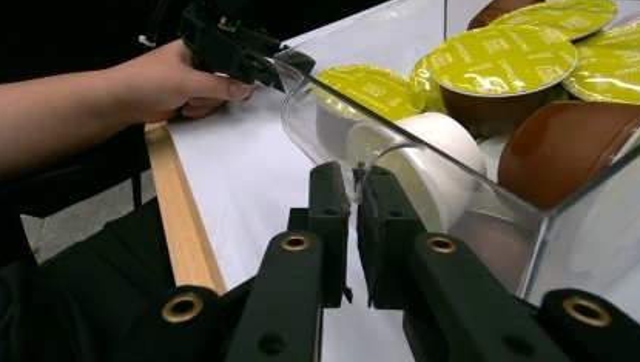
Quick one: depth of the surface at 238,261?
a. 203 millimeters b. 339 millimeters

a

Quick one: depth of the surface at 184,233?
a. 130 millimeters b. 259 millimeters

b

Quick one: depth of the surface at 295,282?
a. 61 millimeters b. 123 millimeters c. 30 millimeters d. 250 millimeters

a

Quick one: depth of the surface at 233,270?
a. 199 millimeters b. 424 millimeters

a

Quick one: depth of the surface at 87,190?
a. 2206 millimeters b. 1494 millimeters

b

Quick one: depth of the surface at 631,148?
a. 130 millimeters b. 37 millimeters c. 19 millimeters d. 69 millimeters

d

